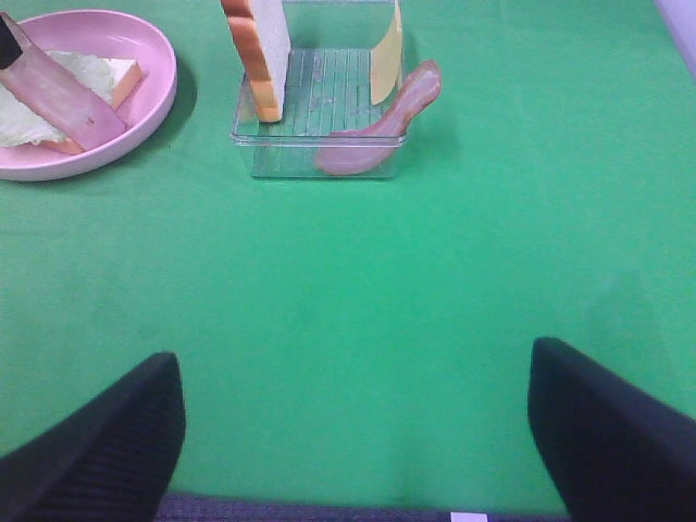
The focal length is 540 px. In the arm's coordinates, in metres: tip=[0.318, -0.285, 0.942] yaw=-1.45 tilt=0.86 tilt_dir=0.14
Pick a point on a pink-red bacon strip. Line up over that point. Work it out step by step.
Pink-red bacon strip: pixel (47, 87)
Where the gripper would land: (348, 478)
Offset right in the image ≈ -0.223 m
Offset up in the image ≈ 0.268 m
Image right, in the arm's axes = (cos(yaw), sin(yaw)) = (cos(-1.45), sin(-1.45)) = (0.121, -0.993)
Image up, in the arm's axes = (-sin(yaw), cos(yaw)) = (0.993, 0.121)
Move = offset right * image right + offset up * image up = -0.223 * (0.121, -0.993) + 0.268 * (0.993, 0.121) = (0.239, 0.254) m
Target = tip + move = (0.318, -0.285) + (0.239, 0.254) = (0.557, -0.031) m
Length of the move = sqrt(0.239^2 + 0.254^2) = 0.349 m
Already lined up (within 0.02 m)? 0.349 >= 0.02, so no
